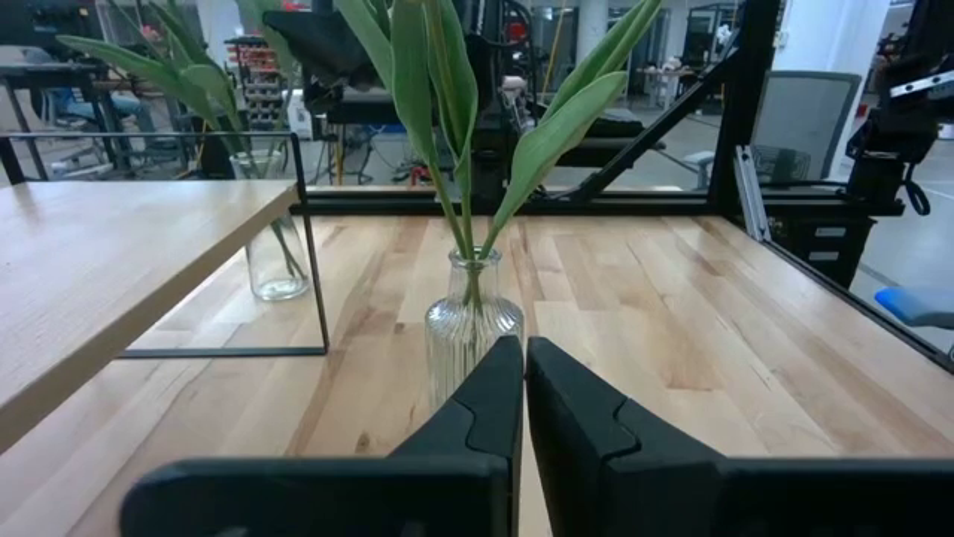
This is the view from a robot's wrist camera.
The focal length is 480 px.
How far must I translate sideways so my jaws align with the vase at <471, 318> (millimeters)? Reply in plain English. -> Compared with the fingertips, the vase at <471, 318> sits off to the side by 16 mm to the left.
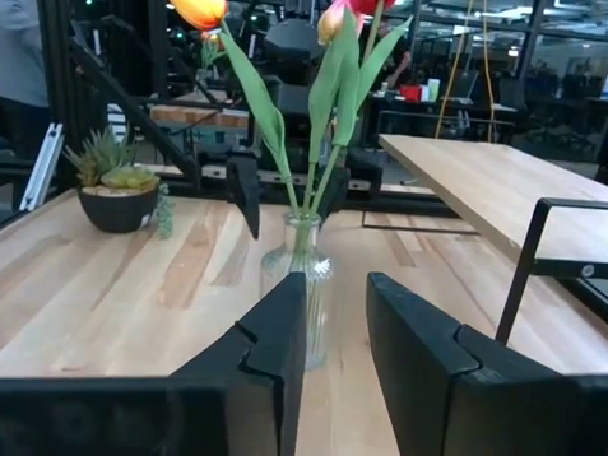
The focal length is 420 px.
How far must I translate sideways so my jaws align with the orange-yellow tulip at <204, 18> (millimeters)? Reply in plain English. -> Compared with the fingertips, the orange-yellow tulip at <204, 18> sits off to the side by 86 mm to the left.
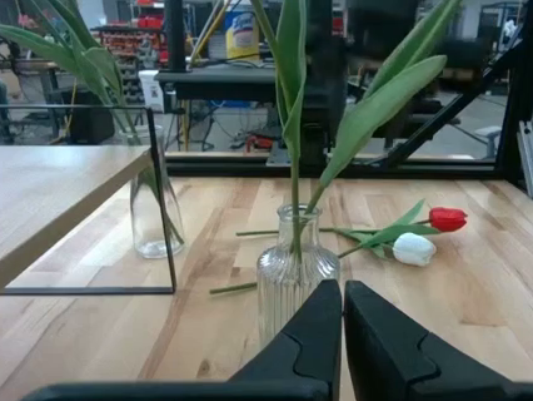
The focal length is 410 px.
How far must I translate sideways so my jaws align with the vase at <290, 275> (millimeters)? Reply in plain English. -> Compared with the fingertips, the vase at <290, 275> sits off to the side by 20 mm to the left.
